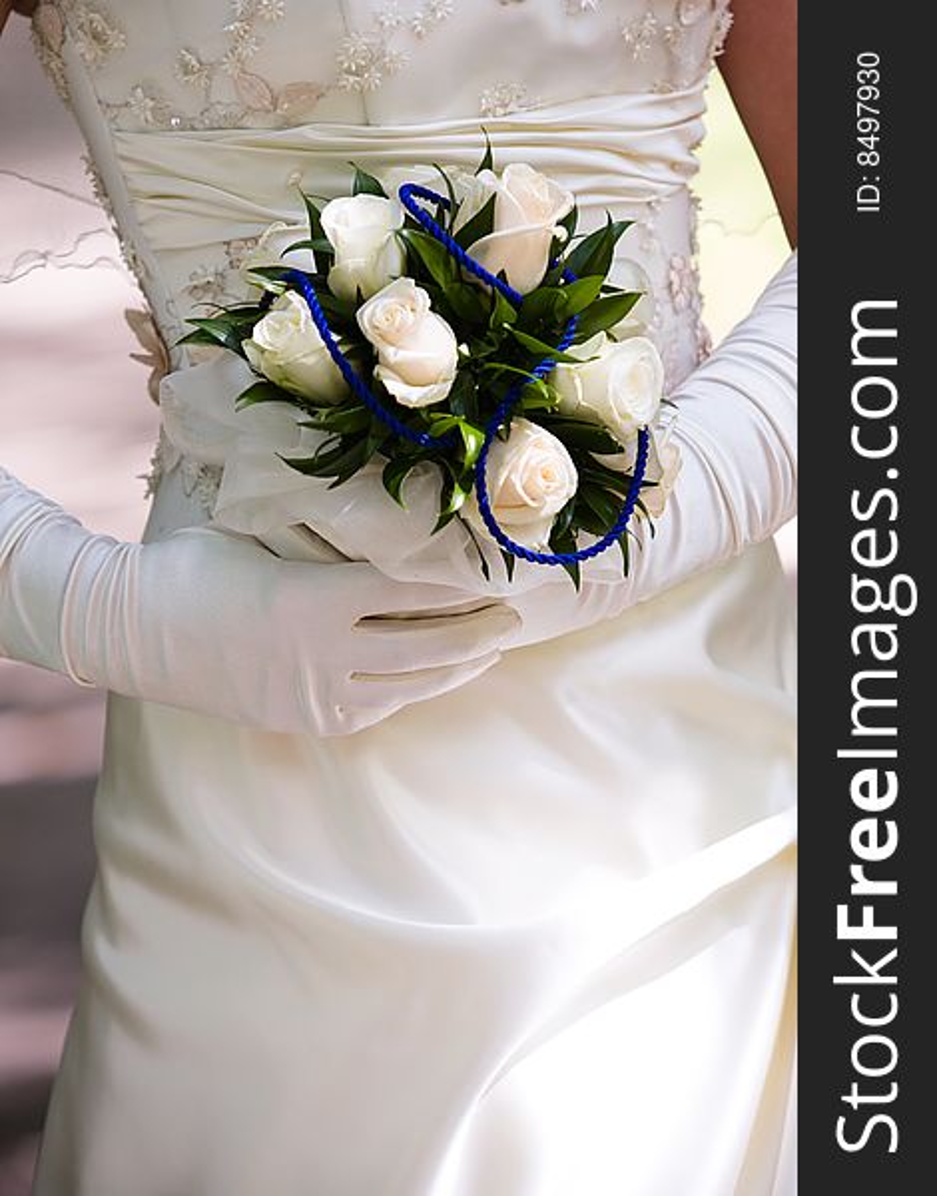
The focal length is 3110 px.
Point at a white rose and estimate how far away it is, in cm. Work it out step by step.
Position in the image: (517, 222)
Endpoints: (517, 162), (523, 294)
Span in pixels = √((523 - 517)² + (294 - 162)²) = 132 px
True span ≈ 5.8 cm
Depth = focal length × true span / span in pixels = 3110 × 5.8 / 132 = 136.7 cm
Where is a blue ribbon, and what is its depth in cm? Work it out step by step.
Position in the image: (503, 407)
Endpoints: (399, 192), (599, 555)
Span in pixels = √((599 - 399)² + (555 - 192)²) = 414 px
True span ≈ 18.3 cm
Depth = focal length × true span / span in pixels = 3110 × 18.3 / 414 = 137.5 cm
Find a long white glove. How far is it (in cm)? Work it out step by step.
Position in the image: (712, 471)
Endpoints: (517, 646), (796, 256)
Span in pixels = √((796 - 517)² + (646 - 256)²) = 480 px
True span ≈ 24.2 cm
Depth = focal length × true span / span in pixels = 3110 × 24.2 / 480 = 156.8 cm
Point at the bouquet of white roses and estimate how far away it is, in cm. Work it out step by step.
Position in the image: (443, 379)
Endpoints: (184, 339), (658, 407)
Span in pixels = √((658 - 184)² + (407 - 339)²) = 479 px
True span ≈ 21.0 cm
Depth = focal length × true span / span in pixels = 3110 × 21.0 / 479 = 136.3 cm
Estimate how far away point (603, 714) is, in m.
1.549
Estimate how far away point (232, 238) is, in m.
1.532
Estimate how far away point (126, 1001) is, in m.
1.542
